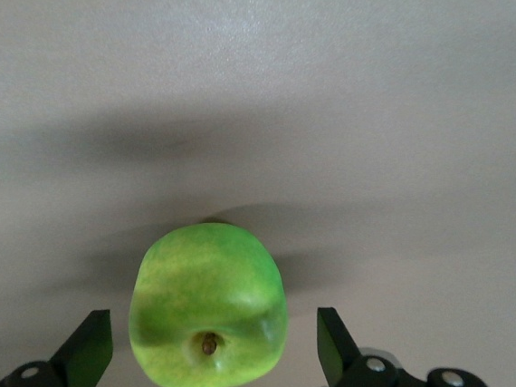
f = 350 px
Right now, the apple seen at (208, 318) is 0.9 cm from the gripper tips.
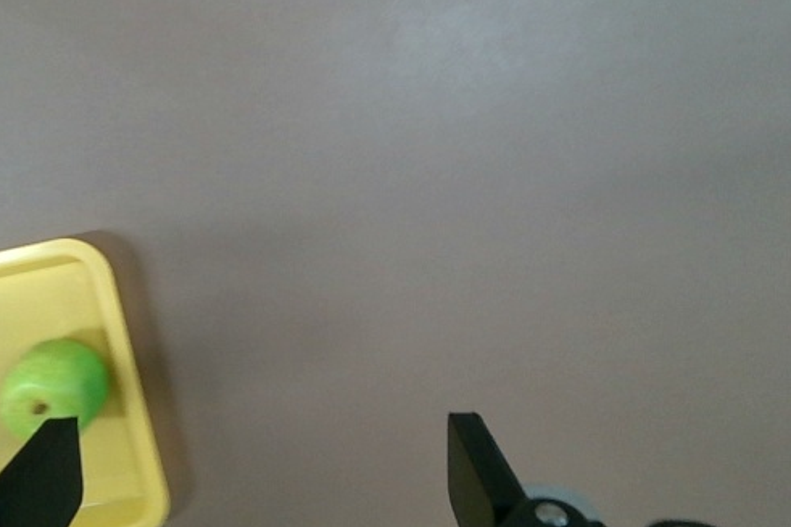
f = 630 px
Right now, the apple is 36.6 cm from the gripper tips.
